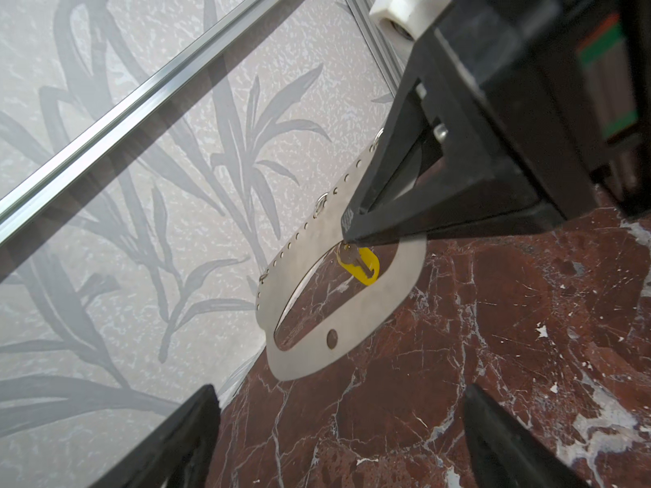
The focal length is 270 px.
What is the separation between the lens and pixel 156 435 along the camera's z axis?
0.074 m

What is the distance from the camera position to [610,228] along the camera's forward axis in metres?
0.275

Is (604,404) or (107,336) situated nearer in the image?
(604,404)

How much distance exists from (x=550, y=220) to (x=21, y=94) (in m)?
0.553

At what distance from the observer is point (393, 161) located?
4.50 inches

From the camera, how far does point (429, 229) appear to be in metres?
0.097

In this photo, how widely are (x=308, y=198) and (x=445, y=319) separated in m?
0.374

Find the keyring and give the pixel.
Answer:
[340,253]

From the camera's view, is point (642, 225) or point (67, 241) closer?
point (642, 225)

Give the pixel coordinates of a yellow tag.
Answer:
(364,265)

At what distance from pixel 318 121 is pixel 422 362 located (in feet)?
1.611

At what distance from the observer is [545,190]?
0.218 feet

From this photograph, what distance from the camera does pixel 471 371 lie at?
11.08 inches

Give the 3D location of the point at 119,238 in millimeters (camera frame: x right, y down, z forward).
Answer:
(-308, -8, 430)

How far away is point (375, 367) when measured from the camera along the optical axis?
35.6cm

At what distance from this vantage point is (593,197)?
2.77 inches

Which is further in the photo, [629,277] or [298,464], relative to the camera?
[298,464]

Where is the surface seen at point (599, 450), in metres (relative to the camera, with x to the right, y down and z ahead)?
(0.207, 0.145, 0.195)

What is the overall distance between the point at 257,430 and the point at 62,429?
27.4 cm
